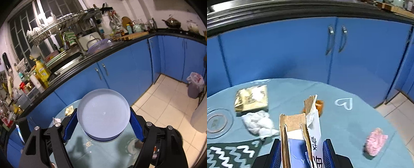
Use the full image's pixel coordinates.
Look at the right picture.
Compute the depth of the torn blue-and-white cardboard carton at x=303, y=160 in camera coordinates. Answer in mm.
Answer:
The depth is 104 mm.
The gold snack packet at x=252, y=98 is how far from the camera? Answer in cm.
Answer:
I'd say 31.8 cm.
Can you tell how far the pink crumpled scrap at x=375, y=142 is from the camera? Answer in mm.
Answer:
253 mm from the camera.
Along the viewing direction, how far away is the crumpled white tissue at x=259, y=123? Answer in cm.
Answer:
26.4 cm or so.
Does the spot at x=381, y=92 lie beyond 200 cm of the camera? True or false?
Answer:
False
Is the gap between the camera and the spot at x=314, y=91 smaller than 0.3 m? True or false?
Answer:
False
